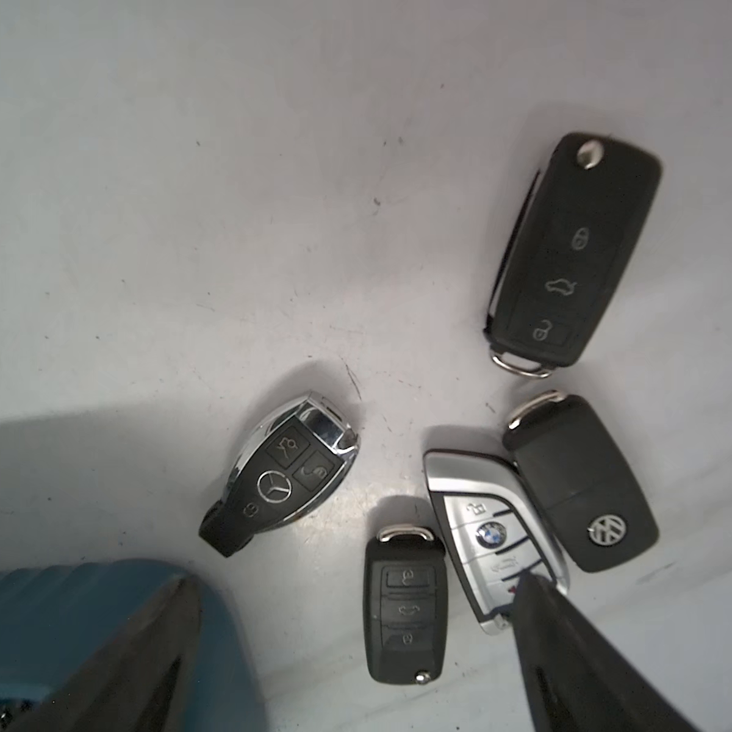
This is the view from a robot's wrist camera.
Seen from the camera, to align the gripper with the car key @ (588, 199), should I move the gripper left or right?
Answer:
Right
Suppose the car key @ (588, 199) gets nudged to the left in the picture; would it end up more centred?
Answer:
Yes
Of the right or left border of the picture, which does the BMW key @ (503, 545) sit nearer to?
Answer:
Right
